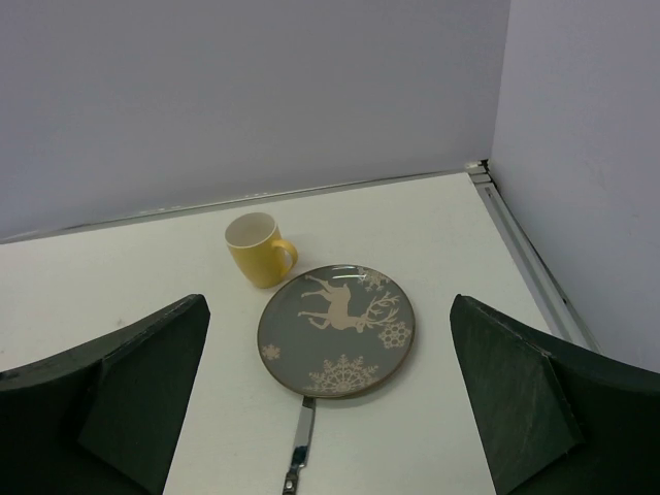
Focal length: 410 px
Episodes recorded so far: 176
Do you think the surface at x=95, y=63 or the surface at x=170, y=341 is closer to the camera?
=> The surface at x=170, y=341
Estimate depth: the plate @ x=336, y=328.
=> 55.3 cm
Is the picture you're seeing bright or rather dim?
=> It's rather dim, with muted, greyish lighting.
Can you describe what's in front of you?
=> I see a white table with a yellow mug, a dark round plate decorated with a reindeer and snowflakes, and a slim utensil that looks like a knife. Plain grey panels stand behind and to the right of the table. My two dark gripper fingers show at the left and right edges.
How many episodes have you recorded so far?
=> 176 episodes
Depth check: which is nearer the camera, the surface at x=410, y=63 or the surface at x=408, y=185?
=> The surface at x=410, y=63
Going by depth from the camera, is the surface at x=20, y=432 the nearer one relative to the surface at x=41, y=133? Reply YES or NO.
=> YES
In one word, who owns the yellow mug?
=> Unknown
